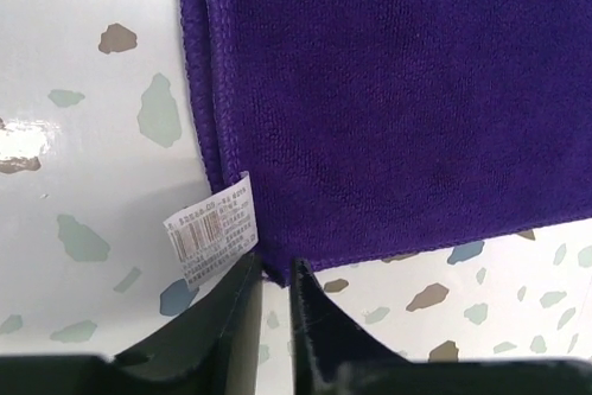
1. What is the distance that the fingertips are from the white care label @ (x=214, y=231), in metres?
approx. 0.022 metres
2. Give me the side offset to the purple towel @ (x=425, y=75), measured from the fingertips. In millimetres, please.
right by 51 millimetres
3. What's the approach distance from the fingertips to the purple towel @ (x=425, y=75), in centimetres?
approx. 5.0 centimetres
